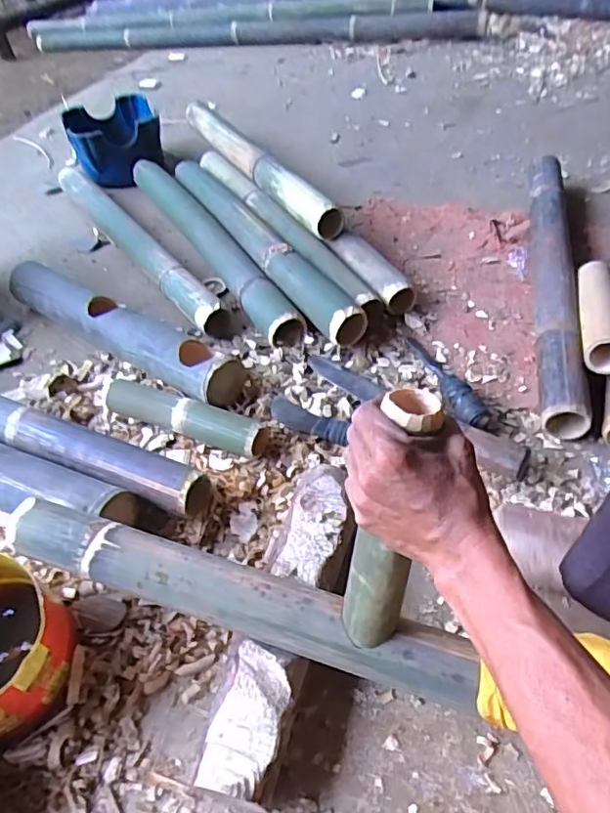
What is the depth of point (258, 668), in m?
0.497
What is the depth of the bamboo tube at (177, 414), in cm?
71.0
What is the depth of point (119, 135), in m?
1.226
